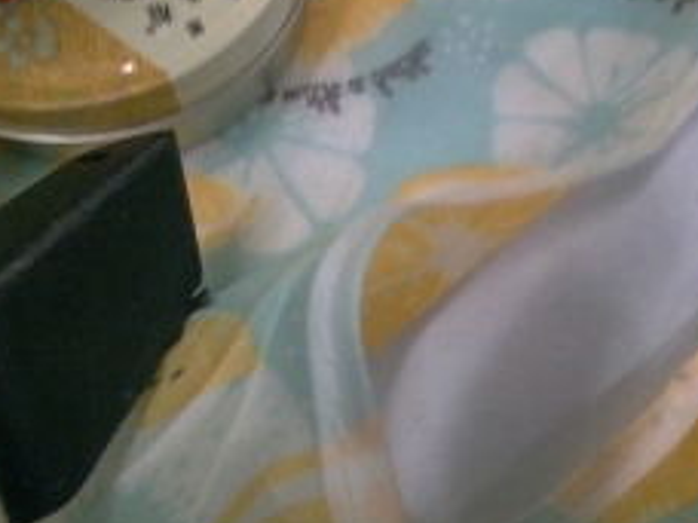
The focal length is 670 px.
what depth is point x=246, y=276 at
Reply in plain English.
That's 11.4 cm.
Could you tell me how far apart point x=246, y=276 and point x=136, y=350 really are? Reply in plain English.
Roughly 3.5 cm in a straight line.
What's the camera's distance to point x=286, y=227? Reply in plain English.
It's roughly 11.7 cm from the lens.
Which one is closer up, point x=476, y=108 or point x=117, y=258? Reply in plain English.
That's point x=117, y=258.
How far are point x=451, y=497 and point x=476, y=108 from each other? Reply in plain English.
Estimated: 6.8 cm.
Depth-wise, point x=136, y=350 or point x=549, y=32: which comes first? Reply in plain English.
Going with point x=136, y=350.
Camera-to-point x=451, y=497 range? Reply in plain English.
The camera is 10.5 cm from point x=451, y=497.
